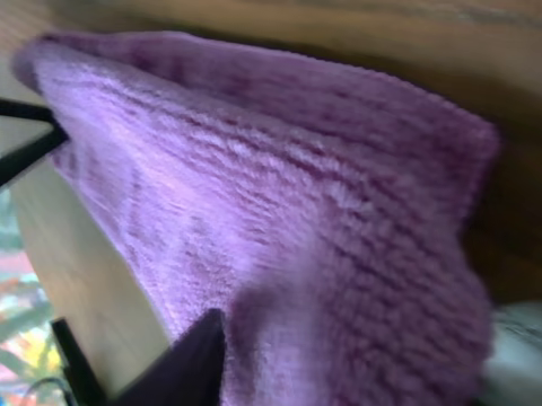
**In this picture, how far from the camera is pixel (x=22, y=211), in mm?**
Maybe 703 mm.

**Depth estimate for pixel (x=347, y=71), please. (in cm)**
7.7 cm.

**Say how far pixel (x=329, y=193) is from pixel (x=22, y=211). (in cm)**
The distance is about 79.3 cm.

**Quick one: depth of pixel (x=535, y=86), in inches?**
It's roughly 2.2 in from the lens.

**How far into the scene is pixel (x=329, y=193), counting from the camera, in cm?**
7.1 cm from the camera.

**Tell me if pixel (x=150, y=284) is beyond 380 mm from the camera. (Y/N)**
N

